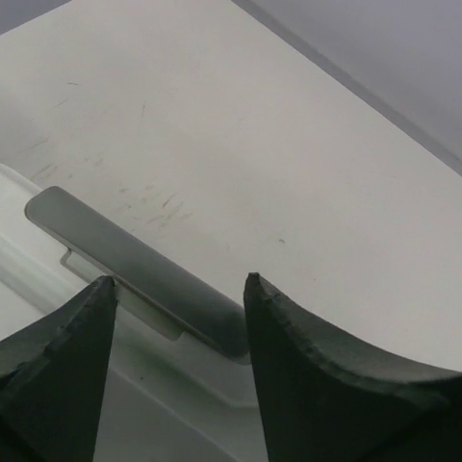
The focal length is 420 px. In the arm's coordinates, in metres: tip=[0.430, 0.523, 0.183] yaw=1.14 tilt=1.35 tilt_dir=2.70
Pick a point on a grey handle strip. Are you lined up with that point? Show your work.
Grey handle strip: at (171, 289)
Going straight down, the gripper lands at: (169, 283)
Error right in the picture ≈ 0.001 m
Error up in the picture ≈ -0.003 m
Picture right, in the arm's axes = (cos(yaw), sin(yaw)) = (cos(1.14), sin(1.14)) = (0.418, 0.909)
Picture up, in the arm's axes = (-sin(yaw), cos(yaw)) = (-0.909, 0.418)
Move = error right × picture right + error up × picture up = 0.001 × (0.418, 0.909) + (-0.003) × (-0.909, 0.418) = (0.003, 0.000) m
Target = tip + move = (0.430, 0.523) + (0.003, 0.000) = (0.433, 0.523) m
Length of the move = √(0.003² + 0.000²) = 0.003 m
Lined up (within 0.02 m)? 0.003 < 0.02, so yes
